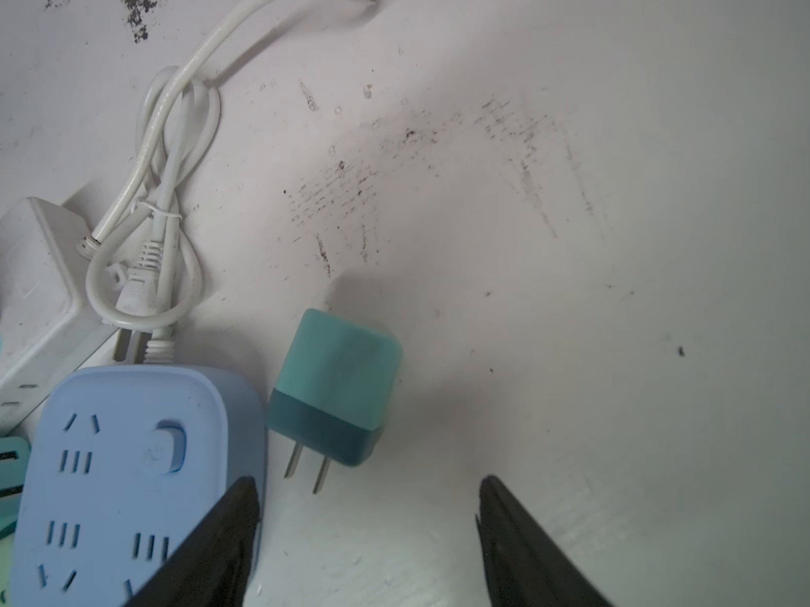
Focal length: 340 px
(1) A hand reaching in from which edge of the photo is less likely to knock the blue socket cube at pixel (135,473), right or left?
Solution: right
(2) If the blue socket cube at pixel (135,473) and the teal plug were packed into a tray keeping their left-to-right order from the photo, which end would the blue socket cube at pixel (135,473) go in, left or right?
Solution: left
